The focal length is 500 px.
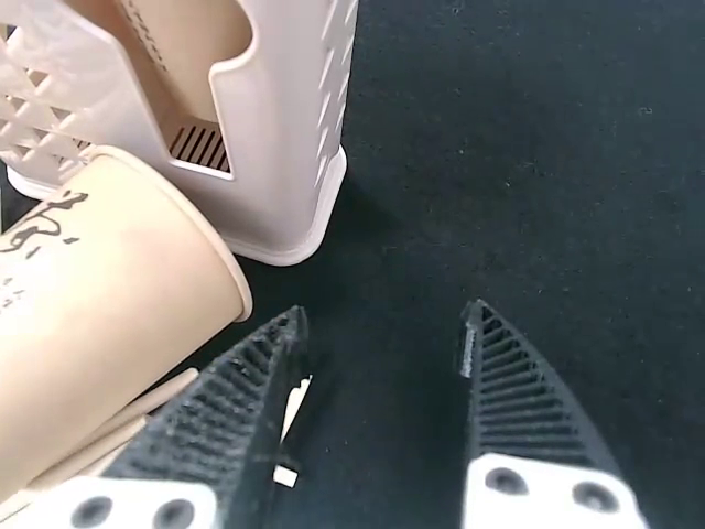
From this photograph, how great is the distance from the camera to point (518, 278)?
0.703 feet

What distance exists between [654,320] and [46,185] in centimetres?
25.5

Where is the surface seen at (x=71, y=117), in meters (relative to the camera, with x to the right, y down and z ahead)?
(-0.087, -0.045, 0.160)

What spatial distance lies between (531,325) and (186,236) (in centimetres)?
14.1

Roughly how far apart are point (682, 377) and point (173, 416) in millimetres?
197

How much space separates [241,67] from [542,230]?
15.7 cm

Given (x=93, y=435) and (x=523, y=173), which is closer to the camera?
(x=93, y=435)

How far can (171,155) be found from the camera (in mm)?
168

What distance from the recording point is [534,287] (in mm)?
213

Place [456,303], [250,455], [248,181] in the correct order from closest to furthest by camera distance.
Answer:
[250,455] < [248,181] < [456,303]

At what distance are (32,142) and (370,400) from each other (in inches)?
6.05

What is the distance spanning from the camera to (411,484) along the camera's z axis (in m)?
0.179

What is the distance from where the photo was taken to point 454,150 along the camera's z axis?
0.241m

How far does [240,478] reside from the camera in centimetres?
8.4

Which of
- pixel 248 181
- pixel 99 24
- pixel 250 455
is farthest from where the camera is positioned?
pixel 248 181

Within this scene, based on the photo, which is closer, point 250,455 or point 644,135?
point 250,455

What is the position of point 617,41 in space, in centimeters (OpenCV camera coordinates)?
(14.8, -11.8, 27.4)

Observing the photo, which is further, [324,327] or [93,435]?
[324,327]

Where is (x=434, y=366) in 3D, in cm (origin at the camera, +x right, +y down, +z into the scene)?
(3.5, 4.3, 19.7)

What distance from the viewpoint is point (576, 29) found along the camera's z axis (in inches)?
10.89

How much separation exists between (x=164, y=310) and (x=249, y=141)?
5.5 centimetres

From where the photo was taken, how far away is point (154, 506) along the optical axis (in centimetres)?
7.4

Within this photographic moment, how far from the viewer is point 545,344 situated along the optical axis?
0.203m
